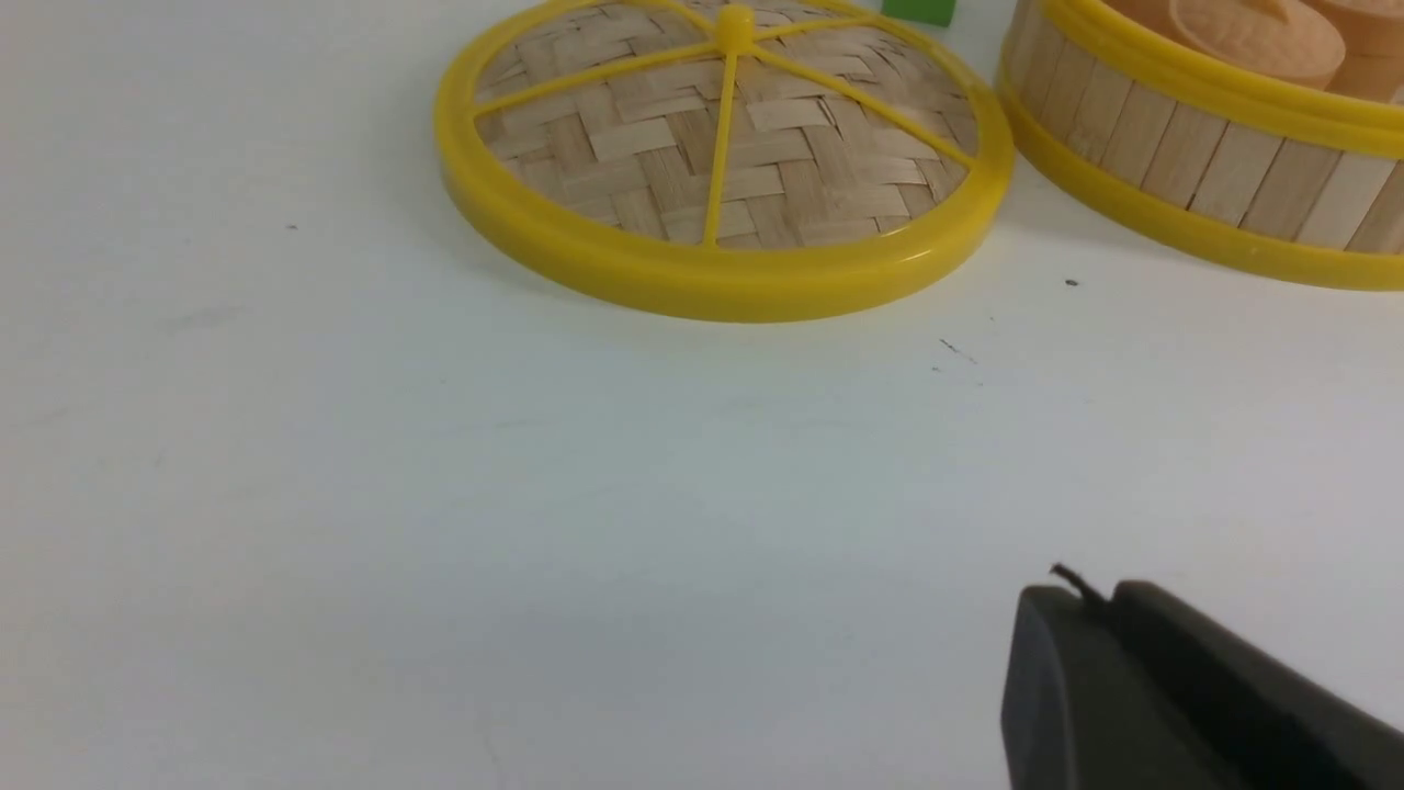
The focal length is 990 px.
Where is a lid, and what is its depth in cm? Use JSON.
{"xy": [733, 162], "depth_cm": 33.4}
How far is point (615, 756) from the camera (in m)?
0.209
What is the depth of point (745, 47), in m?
0.365
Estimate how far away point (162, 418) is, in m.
0.266
